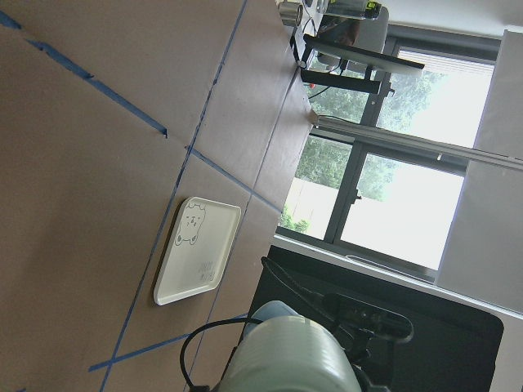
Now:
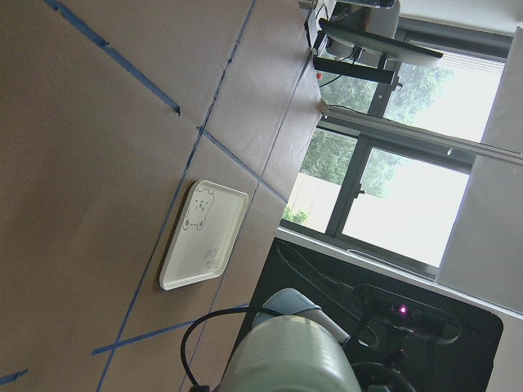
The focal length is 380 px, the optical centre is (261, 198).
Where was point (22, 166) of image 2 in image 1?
[14, 196]
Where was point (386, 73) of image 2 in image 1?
[373, 83]
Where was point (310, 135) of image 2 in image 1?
[302, 145]
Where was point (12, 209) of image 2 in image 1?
[5, 237]
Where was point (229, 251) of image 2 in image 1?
[223, 263]
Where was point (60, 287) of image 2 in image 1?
[55, 307]
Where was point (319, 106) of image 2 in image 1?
[310, 117]
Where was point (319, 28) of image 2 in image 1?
[306, 43]
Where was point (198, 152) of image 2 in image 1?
[188, 170]
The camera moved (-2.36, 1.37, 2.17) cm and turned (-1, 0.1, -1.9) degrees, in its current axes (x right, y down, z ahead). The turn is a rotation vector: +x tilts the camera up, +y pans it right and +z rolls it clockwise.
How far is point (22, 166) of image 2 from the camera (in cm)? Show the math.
Match in image 1: (14, 196)
Lens distortion: small
Without the rotation = (14, 196) rotated by (1, -0.1, 1.9) degrees = (13, 181)
Disparity in y = 181 − 166 = 15 px
Pixels from centre = 181 − 198 = -17 px
Depth = (focal length × move down − pixels from centre × move ahead) / disparity = (380 × 1.37 − (-17) × 2.17) / 15 = (520.6 − (-36.89)) / 15 = 557.49 / 15 = 37.2 cm
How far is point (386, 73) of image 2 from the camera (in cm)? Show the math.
Match in image 1: (373, 83)
Lens distortion: small
Without the rotation = (373, 83) rotated by (1, -0.1, 1.9) degrees = (377, 80)
Disparity in x = 377 − 386 = -9 px, too small to triangulate
Depth by eye ≈ 118.9 cm
